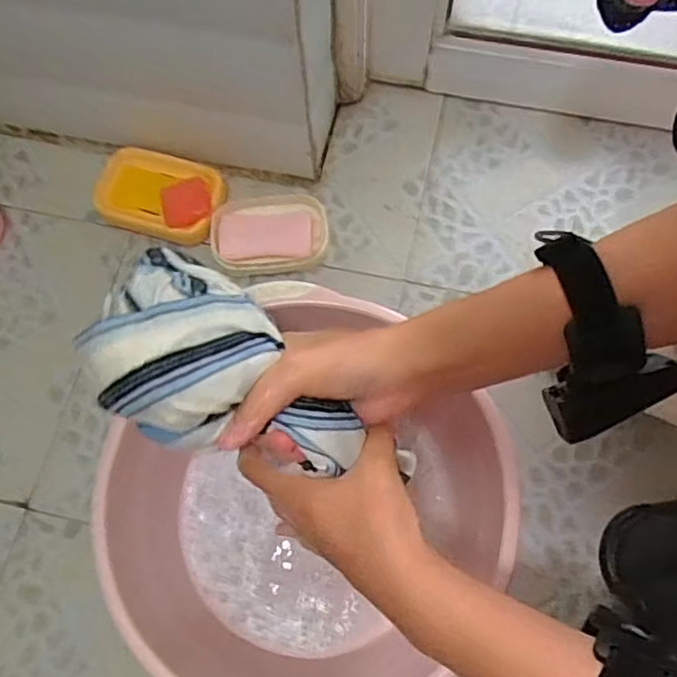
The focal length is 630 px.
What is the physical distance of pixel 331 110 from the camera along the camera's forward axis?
27.01 inches

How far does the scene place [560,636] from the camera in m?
0.28

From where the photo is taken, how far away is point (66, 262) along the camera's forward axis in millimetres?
668

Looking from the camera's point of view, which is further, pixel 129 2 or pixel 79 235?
pixel 79 235

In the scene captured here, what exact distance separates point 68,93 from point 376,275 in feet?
1.19

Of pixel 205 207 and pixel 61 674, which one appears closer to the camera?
pixel 61 674

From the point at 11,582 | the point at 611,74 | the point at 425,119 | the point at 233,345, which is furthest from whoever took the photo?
the point at 425,119

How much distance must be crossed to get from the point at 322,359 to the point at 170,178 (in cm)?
41.6

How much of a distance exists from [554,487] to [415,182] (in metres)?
0.34

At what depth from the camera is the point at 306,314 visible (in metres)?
0.50

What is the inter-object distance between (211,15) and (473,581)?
45.5 centimetres

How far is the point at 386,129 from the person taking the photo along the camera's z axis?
27.47 inches

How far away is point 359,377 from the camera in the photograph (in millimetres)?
337

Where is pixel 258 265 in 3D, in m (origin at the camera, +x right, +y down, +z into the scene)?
(-0.081, -0.075, 0.639)

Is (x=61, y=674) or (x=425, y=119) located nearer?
(x=61, y=674)

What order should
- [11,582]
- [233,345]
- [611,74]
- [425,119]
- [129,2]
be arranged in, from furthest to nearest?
[425,119] > [611,74] > [11,582] > [129,2] > [233,345]

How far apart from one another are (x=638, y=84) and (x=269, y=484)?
0.56 metres

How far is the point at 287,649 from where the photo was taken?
0.52 m

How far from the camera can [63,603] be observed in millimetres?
555

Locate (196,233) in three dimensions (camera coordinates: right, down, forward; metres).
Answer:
(-0.147, -0.109, 0.648)

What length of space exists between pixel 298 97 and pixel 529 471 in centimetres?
39.8

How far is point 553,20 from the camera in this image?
1.975 feet

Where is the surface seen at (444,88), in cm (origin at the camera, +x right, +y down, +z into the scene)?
(11.8, -27.8, 69.9)
